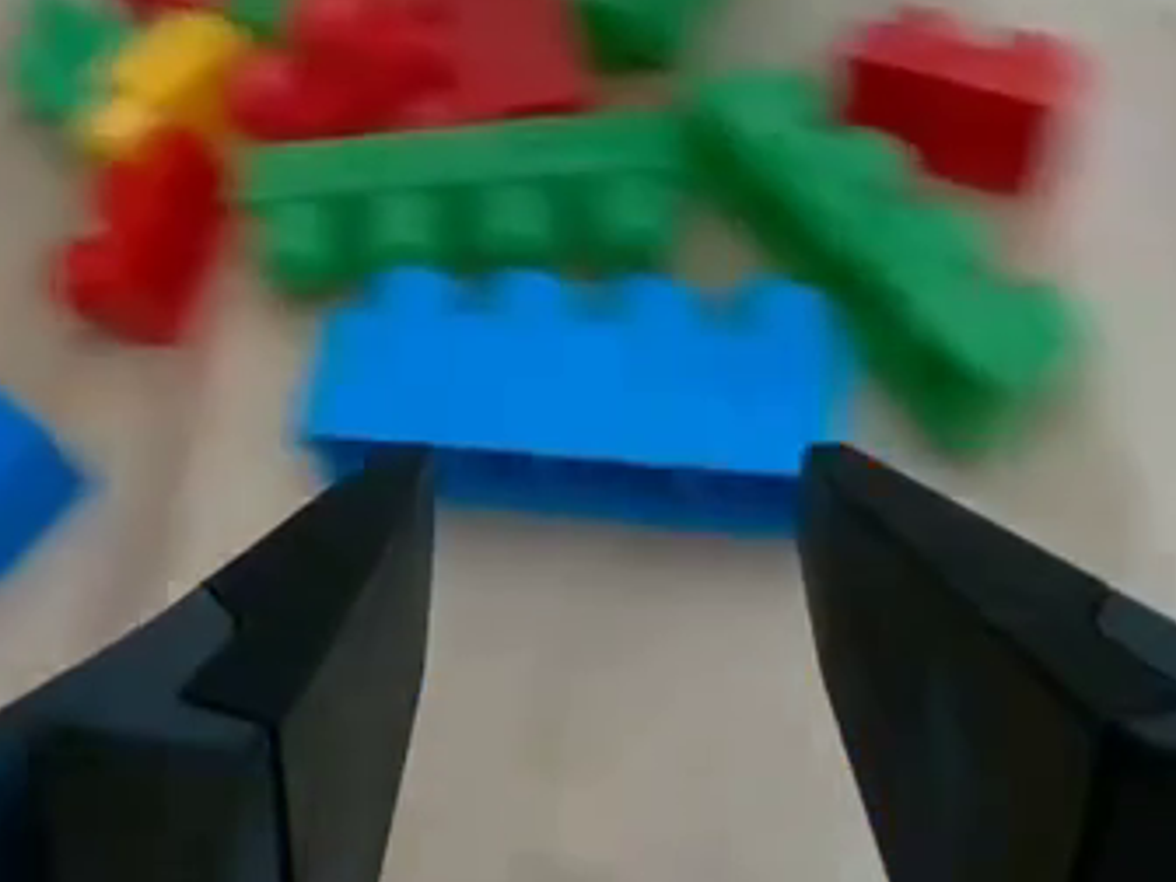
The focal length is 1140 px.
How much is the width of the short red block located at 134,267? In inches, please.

1.5 inches.

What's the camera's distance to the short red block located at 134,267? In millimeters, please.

325 millimeters.

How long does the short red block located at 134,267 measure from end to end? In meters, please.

0.064 meters.

